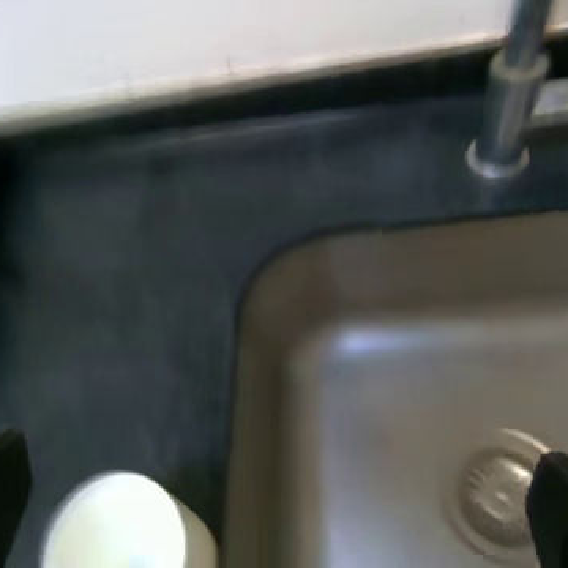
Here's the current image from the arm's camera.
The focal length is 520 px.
If the photo is cropped starting at the lower edge, would the faucet near x=516, y=85 be removed before the white cup near x=127, y=521? No
Hauling the faucet near x=516, y=85 over to the white cup near x=127, y=521, which side of the faucet near x=516, y=85 is the trailing side, left or right? Right
Suppose the robot is aiming for the white cup near x=127, y=521 but is positioned above the faucet near x=516, y=85 by mistake. To fix this, should it move right or left? Left
